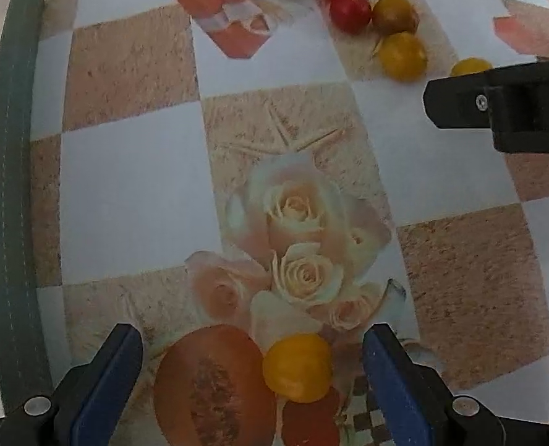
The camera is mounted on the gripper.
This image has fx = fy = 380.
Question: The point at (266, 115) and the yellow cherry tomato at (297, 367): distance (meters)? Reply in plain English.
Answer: The Euclidean distance from the point at (266, 115) to the yellow cherry tomato at (297, 367) measures 0.096 m.

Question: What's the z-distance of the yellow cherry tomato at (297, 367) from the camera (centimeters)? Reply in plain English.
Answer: In camera coordinates, the yellow cherry tomato at (297, 367) has a depth of 10.6 cm.

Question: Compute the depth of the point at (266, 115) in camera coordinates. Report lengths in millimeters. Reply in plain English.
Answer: The distance from the camera to the point at (266, 115) is 149 mm.

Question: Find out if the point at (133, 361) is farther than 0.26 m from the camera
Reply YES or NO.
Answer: NO

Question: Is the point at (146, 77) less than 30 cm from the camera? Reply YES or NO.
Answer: YES

